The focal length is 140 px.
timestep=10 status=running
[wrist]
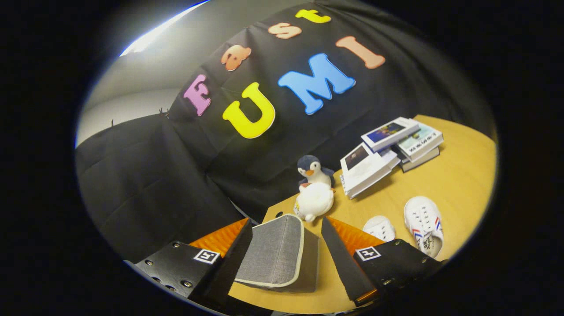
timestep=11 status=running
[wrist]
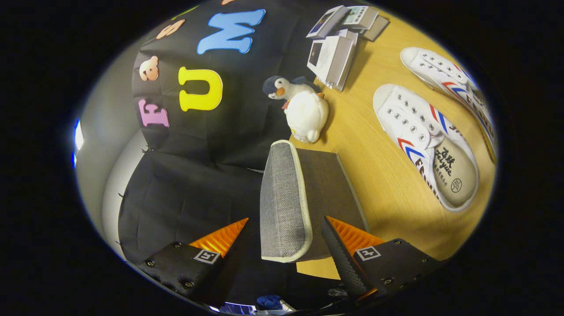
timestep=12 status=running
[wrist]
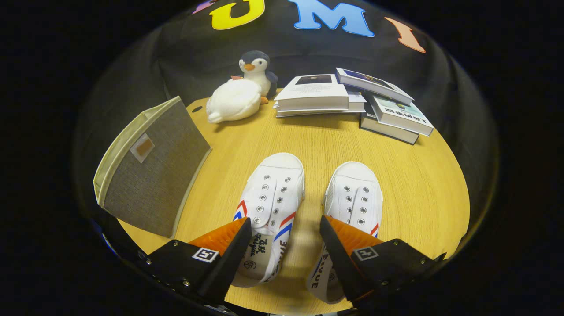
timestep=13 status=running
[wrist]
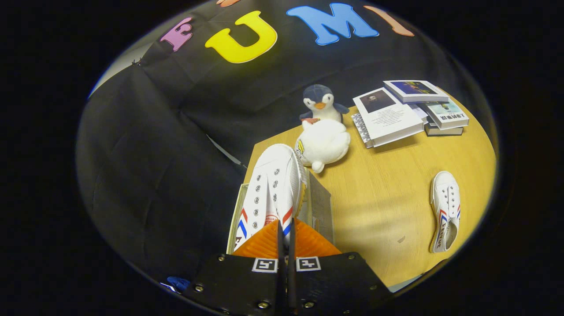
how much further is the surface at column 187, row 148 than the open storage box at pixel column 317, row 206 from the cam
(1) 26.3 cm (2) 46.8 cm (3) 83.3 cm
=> (2) 46.8 cm
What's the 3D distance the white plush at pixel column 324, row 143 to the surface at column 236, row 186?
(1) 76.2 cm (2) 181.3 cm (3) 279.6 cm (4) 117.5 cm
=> (1) 76.2 cm
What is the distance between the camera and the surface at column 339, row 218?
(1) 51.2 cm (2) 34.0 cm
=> (2) 34.0 cm
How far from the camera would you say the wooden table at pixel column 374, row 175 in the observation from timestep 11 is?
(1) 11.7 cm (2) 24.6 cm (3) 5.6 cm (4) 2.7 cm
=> (2) 24.6 cm
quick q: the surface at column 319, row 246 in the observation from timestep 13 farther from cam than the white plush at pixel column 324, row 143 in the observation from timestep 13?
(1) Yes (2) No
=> (2) No
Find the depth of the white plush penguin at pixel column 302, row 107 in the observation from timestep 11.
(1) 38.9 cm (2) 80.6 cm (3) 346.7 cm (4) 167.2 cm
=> (1) 38.9 cm
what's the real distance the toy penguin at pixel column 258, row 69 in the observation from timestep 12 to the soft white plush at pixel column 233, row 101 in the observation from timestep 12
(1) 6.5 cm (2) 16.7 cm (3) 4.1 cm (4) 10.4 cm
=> (2) 16.7 cm
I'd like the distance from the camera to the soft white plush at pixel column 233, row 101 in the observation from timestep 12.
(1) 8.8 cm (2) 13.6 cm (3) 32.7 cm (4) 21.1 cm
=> (3) 32.7 cm
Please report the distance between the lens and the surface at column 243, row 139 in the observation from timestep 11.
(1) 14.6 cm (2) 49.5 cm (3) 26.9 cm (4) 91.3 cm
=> (4) 91.3 cm
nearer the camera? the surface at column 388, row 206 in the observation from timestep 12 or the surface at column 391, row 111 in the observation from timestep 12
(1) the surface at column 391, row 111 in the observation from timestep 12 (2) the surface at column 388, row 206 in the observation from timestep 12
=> (2) the surface at column 388, row 206 in the observation from timestep 12
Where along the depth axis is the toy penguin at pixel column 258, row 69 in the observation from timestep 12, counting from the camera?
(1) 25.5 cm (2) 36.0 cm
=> (2) 36.0 cm
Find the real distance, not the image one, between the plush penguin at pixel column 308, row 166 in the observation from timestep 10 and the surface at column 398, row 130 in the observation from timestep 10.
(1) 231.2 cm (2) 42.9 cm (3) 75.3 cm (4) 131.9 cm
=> (2) 42.9 cm
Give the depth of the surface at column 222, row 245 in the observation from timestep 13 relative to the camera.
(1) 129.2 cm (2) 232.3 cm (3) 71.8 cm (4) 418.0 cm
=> (3) 71.8 cm
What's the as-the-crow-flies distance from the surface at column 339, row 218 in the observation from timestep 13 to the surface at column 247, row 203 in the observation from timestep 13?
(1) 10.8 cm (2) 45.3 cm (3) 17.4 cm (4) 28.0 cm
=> (4) 28.0 cm
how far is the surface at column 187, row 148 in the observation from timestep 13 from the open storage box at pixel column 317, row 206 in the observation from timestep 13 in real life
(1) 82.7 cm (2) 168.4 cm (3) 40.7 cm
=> (1) 82.7 cm
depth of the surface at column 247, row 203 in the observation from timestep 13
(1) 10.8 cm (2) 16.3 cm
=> (2) 16.3 cm
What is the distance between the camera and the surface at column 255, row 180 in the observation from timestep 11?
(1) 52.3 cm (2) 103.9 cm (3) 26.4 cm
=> (2) 103.9 cm
